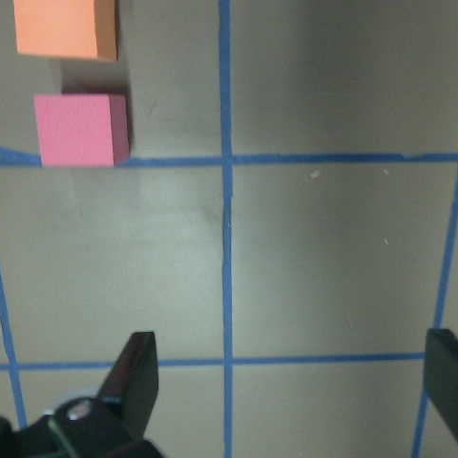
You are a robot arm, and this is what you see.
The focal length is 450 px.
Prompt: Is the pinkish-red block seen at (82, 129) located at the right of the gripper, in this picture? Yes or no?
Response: no

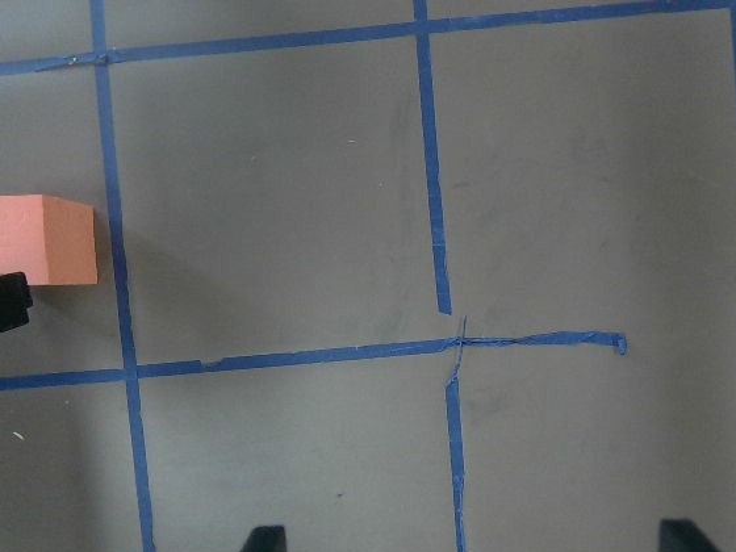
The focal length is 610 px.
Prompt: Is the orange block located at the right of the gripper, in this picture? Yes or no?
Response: no

